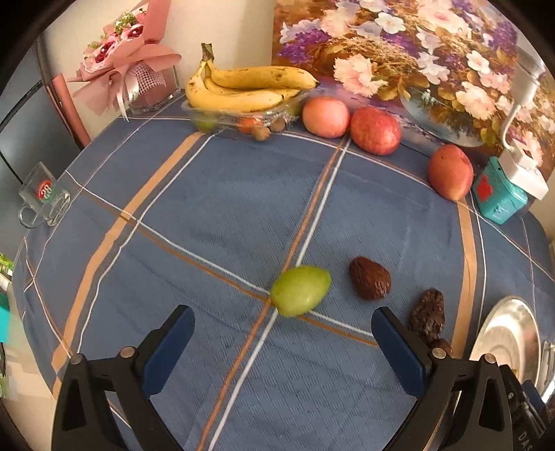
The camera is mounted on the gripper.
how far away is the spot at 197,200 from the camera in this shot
0.234 m, roughly.

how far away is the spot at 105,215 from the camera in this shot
0.230 m, roughly.

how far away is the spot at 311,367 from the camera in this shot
0.154 m, roughly.

